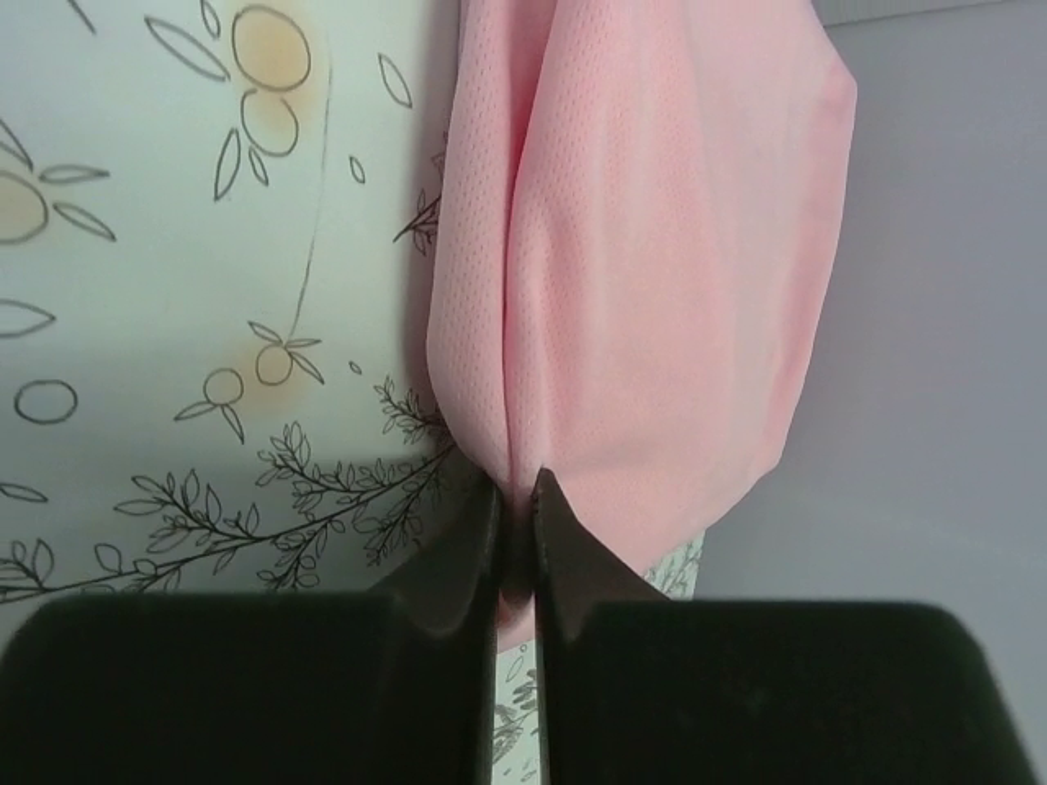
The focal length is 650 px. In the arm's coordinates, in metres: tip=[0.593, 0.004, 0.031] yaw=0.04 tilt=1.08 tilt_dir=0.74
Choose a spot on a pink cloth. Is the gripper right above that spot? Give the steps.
Pink cloth: pixel (642, 211)
Going straight down, the gripper lands at: (474, 470)
Error right in the image ~ 0.038 m
Error up in the image ~ 0.061 m
Image right, in the arm's axes = (cos(yaw), sin(yaw)) = (cos(0.04), sin(0.04)) = (0.999, 0.040)
Image up, in the arm's axes = (-sin(yaw), cos(yaw)) = (-0.040, 0.999)
Move = error right * image right + error up * image up = 0.038 * (0.999, 0.040) + 0.061 * (-0.040, 0.999) = (0.036, 0.062) m
Target = tip + move = (0.593, 0.004) + (0.036, 0.062) = (0.629, 0.066) m
Distance to move = sqrt(0.036**2 + 0.062**2) = 0.072 m
Lined up (within 0.02 m)? 0.072 >= 0.02, so no
